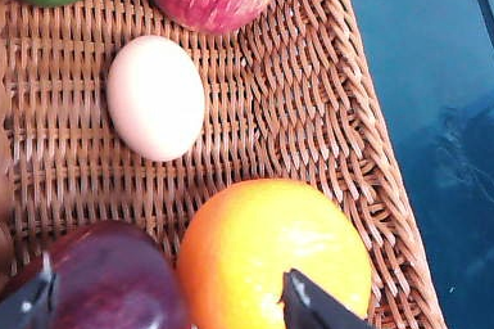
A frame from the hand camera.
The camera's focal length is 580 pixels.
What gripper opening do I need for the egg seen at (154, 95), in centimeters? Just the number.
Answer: 4.4
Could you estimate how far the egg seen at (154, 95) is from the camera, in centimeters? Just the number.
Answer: 25.4
